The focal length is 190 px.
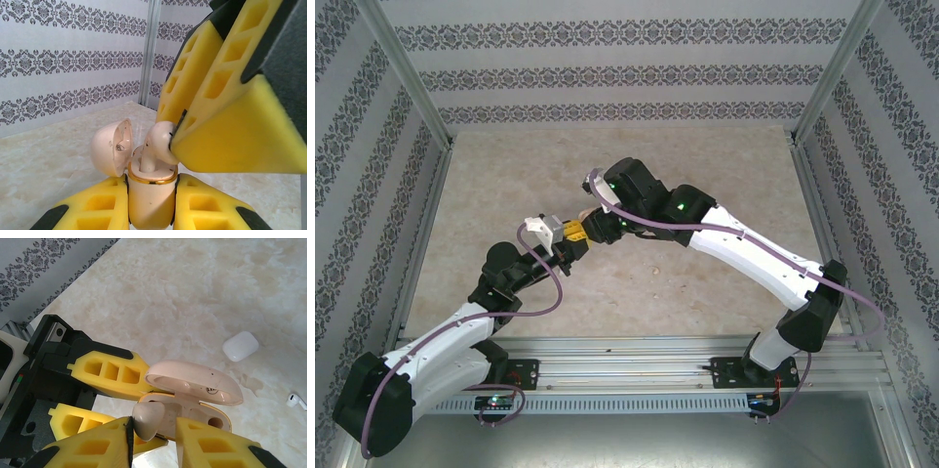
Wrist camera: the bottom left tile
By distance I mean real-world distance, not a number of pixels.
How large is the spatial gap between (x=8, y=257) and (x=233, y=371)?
0.586 meters

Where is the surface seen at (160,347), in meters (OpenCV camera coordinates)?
(0.014, -0.016, 0.406)

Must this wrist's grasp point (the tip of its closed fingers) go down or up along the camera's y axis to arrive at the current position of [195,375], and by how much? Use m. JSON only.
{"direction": "up", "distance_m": 0.025}

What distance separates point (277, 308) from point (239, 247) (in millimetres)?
176

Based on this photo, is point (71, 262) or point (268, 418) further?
point (71, 262)

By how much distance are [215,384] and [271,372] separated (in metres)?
0.303

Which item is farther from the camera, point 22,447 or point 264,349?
point 264,349

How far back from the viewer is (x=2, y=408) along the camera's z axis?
10.4cm

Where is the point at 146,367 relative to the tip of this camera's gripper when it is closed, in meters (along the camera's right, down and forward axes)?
(-0.005, -0.028, 0.020)

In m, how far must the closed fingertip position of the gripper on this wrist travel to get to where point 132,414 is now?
0.012

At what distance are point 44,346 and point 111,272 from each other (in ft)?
1.494

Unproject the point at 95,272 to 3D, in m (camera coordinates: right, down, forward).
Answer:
(-0.164, -0.234, 0.530)

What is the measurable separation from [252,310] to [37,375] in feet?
1.282

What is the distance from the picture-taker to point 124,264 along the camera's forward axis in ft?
1.672

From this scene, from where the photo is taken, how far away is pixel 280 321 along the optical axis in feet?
1.167

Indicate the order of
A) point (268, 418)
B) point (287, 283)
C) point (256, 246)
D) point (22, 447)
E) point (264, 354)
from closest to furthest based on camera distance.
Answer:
point (22, 447), point (268, 418), point (264, 354), point (287, 283), point (256, 246)

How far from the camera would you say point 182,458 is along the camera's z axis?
0.245ft

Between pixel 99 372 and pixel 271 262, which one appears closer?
pixel 99 372

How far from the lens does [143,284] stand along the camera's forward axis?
1.547 feet

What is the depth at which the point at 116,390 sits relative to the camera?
11.4 centimetres

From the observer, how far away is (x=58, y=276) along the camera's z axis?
0.569 meters

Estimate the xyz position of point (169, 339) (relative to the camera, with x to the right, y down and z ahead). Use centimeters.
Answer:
(3.5, -3.4, 40.5)

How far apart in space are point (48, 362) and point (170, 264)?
438 millimetres

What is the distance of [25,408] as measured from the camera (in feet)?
0.342

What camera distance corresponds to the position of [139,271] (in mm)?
488

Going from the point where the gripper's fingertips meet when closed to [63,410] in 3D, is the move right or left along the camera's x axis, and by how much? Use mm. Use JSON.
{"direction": "left", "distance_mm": 49}

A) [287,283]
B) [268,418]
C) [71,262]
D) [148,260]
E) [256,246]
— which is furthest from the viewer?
[71,262]
